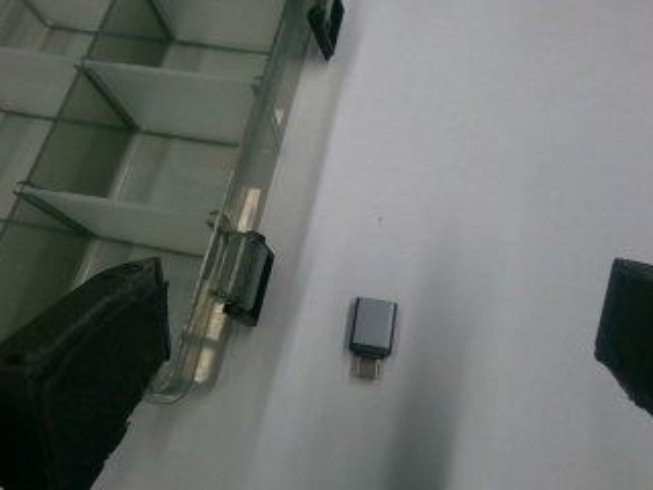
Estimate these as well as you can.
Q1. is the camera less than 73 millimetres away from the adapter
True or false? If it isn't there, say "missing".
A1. false

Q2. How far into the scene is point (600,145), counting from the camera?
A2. 175 millimetres

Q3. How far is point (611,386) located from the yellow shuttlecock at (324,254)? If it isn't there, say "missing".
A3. missing

